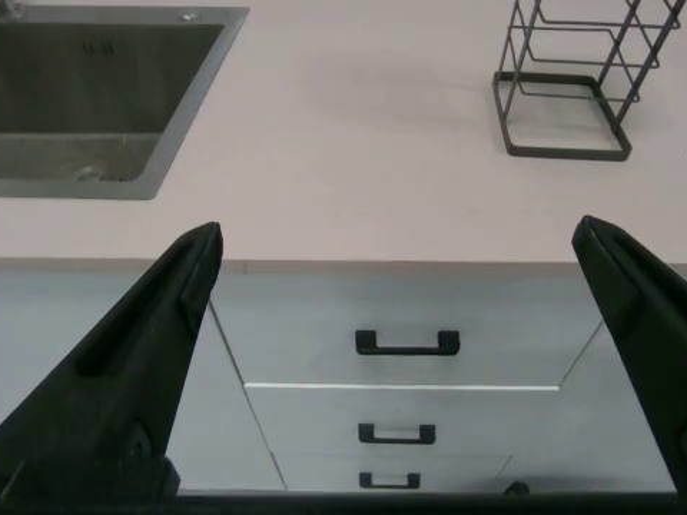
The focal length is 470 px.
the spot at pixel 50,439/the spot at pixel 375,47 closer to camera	spot at pixel 50,439
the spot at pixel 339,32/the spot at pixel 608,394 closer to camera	spot at pixel 608,394
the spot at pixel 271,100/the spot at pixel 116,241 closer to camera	spot at pixel 116,241
